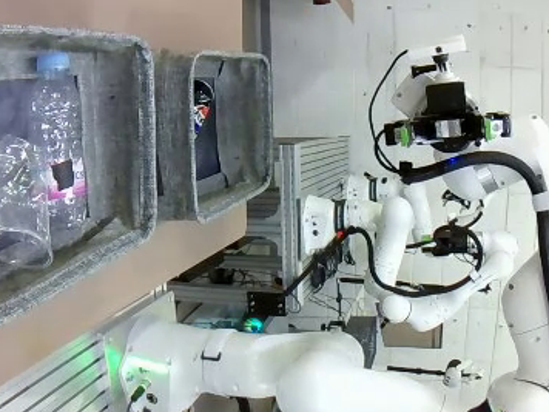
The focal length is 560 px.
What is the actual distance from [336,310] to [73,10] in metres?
2.039

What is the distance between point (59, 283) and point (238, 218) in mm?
603

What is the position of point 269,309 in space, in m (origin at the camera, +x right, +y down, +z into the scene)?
(-0.021, 0.391, 2.100)

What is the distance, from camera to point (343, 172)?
8.729 feet

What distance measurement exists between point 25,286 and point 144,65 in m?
0.263

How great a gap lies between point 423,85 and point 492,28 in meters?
3.007

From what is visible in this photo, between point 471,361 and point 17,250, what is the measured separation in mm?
3441

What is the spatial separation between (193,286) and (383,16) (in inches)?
90.64

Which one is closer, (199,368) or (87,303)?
(87,303)

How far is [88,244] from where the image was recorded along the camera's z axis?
566 millimetres

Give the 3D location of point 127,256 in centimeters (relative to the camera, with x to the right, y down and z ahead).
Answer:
(-18.8, 6.2, 69.6)

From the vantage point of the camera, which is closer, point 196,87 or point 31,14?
point 31,14

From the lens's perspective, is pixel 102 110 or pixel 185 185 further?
pixel 185 185

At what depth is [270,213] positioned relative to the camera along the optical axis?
2098mm

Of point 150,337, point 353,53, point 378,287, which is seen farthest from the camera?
point 353,53

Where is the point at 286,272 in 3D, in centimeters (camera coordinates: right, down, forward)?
(4.1, 23.4, 197.3)

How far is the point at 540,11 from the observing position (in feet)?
10.388

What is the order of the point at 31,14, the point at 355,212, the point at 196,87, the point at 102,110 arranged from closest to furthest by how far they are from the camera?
1. the point at 31,14
2. the point at 102,110
3. the point at 196,87
4. the point at 355,212

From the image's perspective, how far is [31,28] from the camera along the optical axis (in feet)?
1.287

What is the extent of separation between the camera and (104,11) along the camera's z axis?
62.1 centimetres

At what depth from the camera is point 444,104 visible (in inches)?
26.62

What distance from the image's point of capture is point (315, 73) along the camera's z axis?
370.5cm

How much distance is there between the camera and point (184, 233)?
33.19 inches
